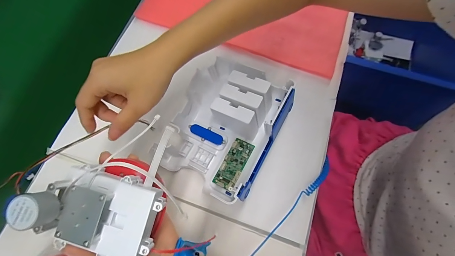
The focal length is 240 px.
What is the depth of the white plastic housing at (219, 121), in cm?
32.6
